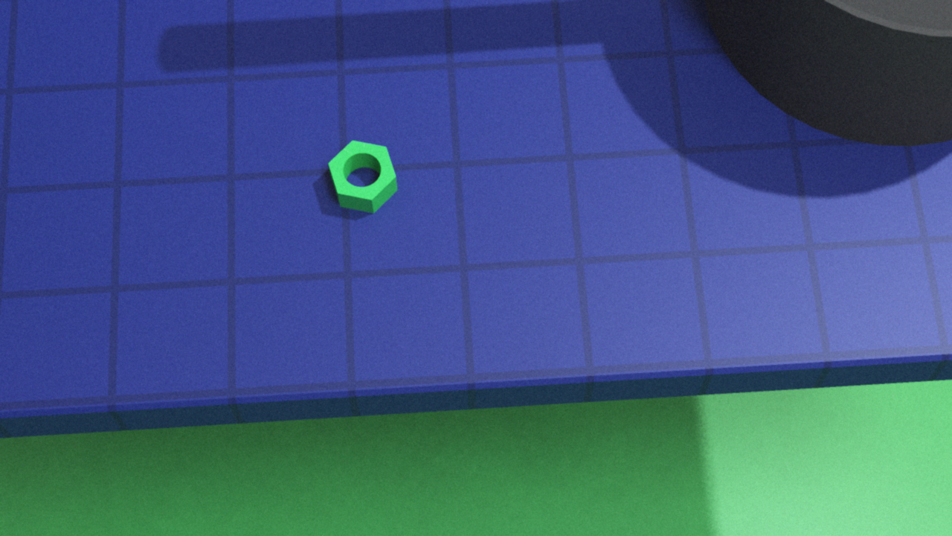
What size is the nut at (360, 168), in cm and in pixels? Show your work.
Physical size ~ 3.2 cm
Endpoints: (352, 141), (374, 212)
Size in the image = sqrt((374 - 352)**2 + (212 - 141)**2) = 74 px
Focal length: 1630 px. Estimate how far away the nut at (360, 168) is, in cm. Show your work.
Distance = focal length * physical size / size in the image = 1630 * 3.2 / 74 = 70.5 cm
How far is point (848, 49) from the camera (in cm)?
64.9
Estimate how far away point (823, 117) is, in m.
0.704
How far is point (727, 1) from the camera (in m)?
0.701
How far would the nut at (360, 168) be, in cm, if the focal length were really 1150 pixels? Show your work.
Distance = focal length * physical size / size in the image = 1150 * 3.2 / 74 = 49.7 cm
